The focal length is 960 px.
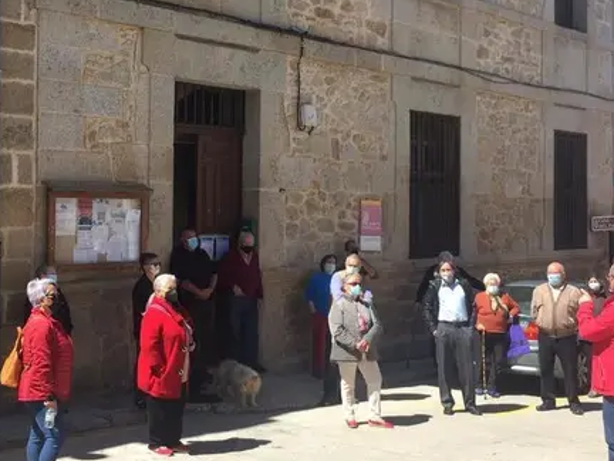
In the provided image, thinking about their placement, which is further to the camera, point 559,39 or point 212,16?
point 559,39

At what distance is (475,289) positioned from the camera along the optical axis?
1396cm

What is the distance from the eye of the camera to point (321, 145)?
41.6 feet

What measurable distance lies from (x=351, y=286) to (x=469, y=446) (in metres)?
1.85

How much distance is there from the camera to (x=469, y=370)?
1028 centimetres

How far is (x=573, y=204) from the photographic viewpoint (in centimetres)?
1853

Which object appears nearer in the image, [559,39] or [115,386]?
[115,386]

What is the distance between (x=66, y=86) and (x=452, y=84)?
7213mm

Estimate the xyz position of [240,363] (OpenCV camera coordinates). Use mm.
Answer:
(-749, 1497, 10866)

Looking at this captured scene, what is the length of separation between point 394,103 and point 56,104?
5822 millimetres

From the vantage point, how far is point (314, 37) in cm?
1244

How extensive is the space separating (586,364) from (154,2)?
6.58 meters

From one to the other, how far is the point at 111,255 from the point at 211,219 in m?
2.10

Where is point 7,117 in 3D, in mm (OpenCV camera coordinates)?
(-2859, -1078, 8995)

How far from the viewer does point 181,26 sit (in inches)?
420

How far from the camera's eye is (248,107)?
11924mm

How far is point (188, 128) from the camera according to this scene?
11.4 m

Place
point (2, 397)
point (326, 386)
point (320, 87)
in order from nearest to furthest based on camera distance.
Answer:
1. point (2, 397)
2. point (326, 386)
3. point (320, 87)

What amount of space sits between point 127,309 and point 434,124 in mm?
6733

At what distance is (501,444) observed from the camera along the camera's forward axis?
8.91 metres

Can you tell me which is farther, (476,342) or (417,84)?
(417,84)

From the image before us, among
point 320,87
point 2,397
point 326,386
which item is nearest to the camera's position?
point 2,397

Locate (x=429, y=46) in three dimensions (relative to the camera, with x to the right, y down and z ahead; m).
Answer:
(1.88, -2.81, 14.52)
